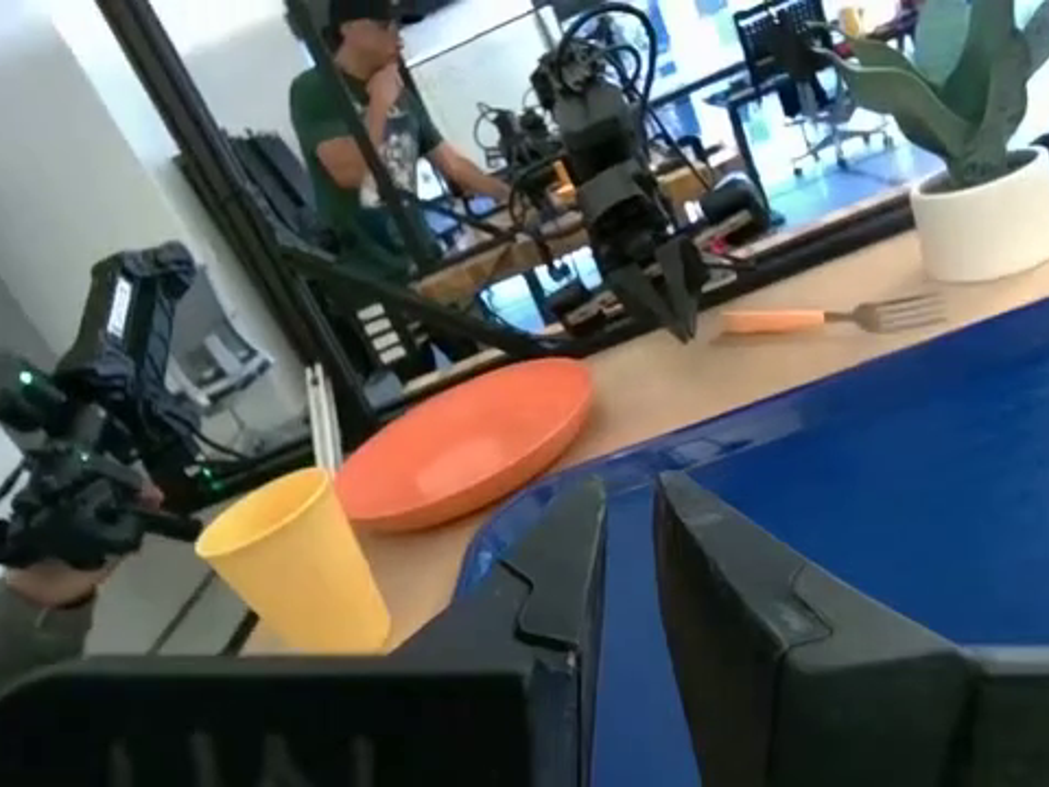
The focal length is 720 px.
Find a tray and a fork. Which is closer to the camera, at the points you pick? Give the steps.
Tray: pixel (1019, 473), depth ≈ 34.1 cm
Fork: pixel (908, 313), depth ≈ 53.8 cm
Comparison: 34.1 < 53.8
Closer: tray
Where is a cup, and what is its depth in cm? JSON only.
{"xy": [280, 547], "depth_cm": 37.9}
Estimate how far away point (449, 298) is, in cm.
184.4
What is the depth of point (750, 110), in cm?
424.1
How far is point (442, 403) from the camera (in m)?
0.710
